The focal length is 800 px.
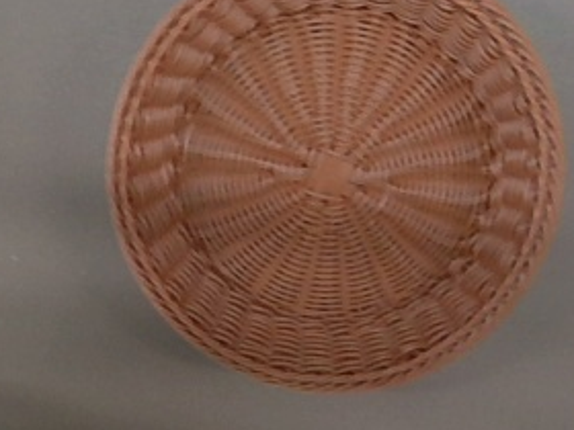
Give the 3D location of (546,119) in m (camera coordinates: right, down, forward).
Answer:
(0.160, -0.057, 0.505)

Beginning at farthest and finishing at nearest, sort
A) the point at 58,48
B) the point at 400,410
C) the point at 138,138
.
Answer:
1. the point at 400,410
2. the point at 58,48
3. the point at 138,138

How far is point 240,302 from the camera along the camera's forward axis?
579 millimetres

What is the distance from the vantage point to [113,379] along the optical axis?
613mm

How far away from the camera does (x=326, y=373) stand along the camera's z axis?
0.556m

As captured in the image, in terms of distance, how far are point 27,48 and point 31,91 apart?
0.095ft

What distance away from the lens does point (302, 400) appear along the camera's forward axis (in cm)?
60.9

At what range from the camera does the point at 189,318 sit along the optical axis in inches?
21.73

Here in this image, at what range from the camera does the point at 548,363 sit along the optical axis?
59.4cm

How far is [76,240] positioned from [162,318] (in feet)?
0.284

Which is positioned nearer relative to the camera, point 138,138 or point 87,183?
point 138,138

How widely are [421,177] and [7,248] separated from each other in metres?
0.310

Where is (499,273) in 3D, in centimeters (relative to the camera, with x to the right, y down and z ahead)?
(14.3, 4.0, 53.8)

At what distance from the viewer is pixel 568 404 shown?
0.600m

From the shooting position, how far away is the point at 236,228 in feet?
1.887

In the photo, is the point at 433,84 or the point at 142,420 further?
the point at 142,420

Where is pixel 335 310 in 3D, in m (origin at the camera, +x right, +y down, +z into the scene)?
(0.035, 0.071, 0.582)

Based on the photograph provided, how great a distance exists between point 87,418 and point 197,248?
0.569 ft

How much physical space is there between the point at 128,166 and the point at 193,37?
0.093 m

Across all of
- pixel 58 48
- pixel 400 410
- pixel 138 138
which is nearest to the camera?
pixel 138 138

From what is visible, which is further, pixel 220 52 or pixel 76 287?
pixel 76 287

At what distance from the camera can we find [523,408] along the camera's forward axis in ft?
1.975

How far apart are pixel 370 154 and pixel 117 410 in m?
0.281
